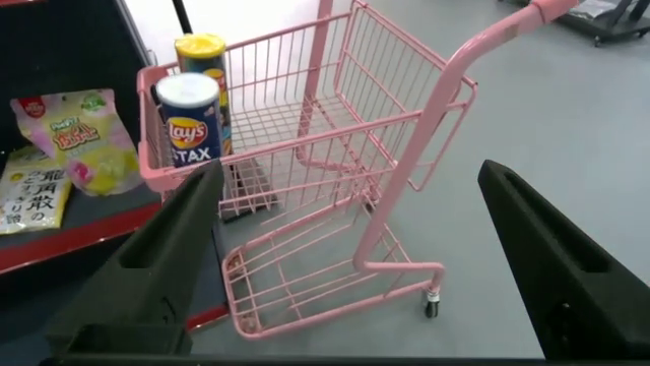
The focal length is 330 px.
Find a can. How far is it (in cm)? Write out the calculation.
Location: (188, 90)
Opposite edges: (165, 123), (216, 111)
Size in the image = √((216 - 165)² + (123 - 111)²) = 52 px
Real size ≈ 6.0 cm
Distance from the camera = focal length × real size / size in the image = 330 × 6.0 / 52 = 38.1 cm
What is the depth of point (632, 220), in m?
1.306
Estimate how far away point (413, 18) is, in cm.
257.7
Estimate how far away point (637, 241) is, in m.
1.239
